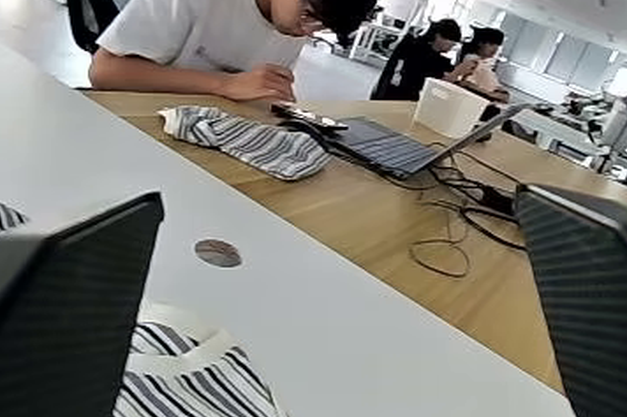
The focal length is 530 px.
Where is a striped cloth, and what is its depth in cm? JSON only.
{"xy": [284, 153], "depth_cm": 78.5}
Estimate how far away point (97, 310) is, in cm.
7.7
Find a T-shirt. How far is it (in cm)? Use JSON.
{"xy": [194, 16], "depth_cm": 97.6}
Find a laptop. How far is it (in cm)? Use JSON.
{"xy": [390, 152], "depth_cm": 99.4}
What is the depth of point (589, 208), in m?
0.079
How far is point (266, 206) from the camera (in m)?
0.645
